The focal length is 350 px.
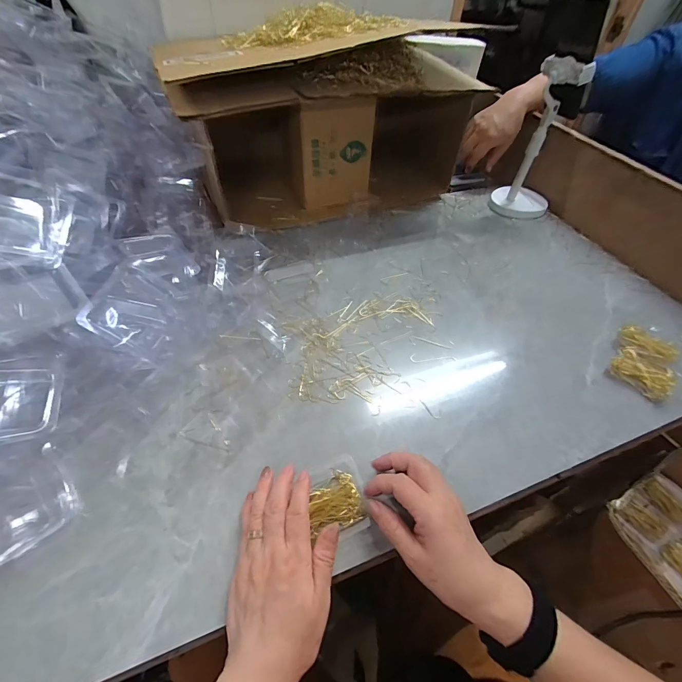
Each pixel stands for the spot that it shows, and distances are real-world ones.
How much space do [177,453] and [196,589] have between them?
0.14 metres

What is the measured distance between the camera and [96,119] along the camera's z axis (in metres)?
0.49

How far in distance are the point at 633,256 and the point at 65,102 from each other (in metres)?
1.04

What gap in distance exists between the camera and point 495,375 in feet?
1.56

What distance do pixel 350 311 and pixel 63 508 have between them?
407 mm

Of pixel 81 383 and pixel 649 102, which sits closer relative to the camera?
pixel 81 383

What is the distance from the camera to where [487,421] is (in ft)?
1.42

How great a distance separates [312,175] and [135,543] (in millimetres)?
634

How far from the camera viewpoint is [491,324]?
546 mm

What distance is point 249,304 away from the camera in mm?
524

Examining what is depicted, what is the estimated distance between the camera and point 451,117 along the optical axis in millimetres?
716

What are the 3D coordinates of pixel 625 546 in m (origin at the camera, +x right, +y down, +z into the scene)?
(0.348, 0.251, 0.427)

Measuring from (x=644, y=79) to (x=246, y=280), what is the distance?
1.24m

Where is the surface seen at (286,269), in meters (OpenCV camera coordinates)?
(-0.095, -0.124, 0.606)

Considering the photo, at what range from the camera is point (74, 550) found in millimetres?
323

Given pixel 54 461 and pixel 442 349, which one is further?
pixel 442 349

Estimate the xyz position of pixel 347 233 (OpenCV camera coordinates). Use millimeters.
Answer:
(13, -211, 687)

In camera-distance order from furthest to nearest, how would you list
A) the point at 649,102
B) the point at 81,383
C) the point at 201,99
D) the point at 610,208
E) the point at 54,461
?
the point at 649,102, the point at 610,208, the point at 201,99, the point at 81,383, the point at 54,461

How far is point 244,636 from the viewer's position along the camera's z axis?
0.875 feet

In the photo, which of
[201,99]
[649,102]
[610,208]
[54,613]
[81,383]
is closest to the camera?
[54,613]

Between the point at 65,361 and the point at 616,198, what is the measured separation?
99.4cm

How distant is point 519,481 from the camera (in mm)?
388

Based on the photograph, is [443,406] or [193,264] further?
[193,264]
